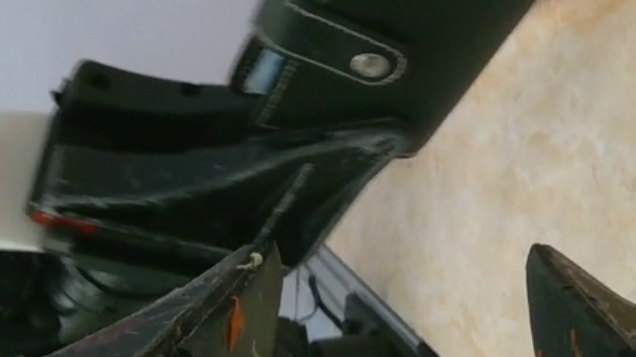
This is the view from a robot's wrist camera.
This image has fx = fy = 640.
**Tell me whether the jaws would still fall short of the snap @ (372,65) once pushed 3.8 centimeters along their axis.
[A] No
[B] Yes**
[B]

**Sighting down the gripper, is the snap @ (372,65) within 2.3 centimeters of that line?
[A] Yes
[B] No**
[A]

